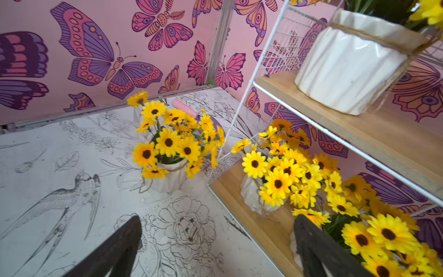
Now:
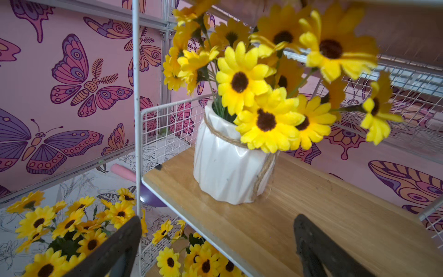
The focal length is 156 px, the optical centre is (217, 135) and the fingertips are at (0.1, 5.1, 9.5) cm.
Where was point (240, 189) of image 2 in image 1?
[358, 95]
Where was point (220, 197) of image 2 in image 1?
[332, 102]
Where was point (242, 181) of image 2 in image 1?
[366, 85]
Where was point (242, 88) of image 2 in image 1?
out of view
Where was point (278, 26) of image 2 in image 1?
out of view
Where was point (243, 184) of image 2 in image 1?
[364, 89]
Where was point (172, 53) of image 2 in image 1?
out of view
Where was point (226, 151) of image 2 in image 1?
[363, 52]
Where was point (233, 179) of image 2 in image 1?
[357, 82]
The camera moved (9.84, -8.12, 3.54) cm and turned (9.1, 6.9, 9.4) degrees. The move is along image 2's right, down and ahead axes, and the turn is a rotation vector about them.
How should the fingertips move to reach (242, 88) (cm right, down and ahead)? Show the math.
Match in image 1: out of view, so can't triangulate
Depth by eye ≈ 9.9 cm
Right of the camera ≈ 1.6 cm
Down from the camera ≈ -2.8 cm
Offset = (right, down, depth) - fingertips = (1.6, -2.8, 9.9) - (0.1, 5.1, 9.5) = (1.5, -7.9, 0.4) cm
Between the fingers? no
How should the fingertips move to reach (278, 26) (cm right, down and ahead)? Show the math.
Match in image 1: out of view, so can't triangulate
Depth by eye ≈ 9.0 cm
Right of the camera ≈ 3.5 cm
Down from the camera ≈ -5.9 cm
Offset = (right, down, depth) - fingertips = (3.5, -5.9, 9.0) - (0.1, 5.1, 9.5) = (3.4, -11.0, -0.5) cm
Between the fingers? no
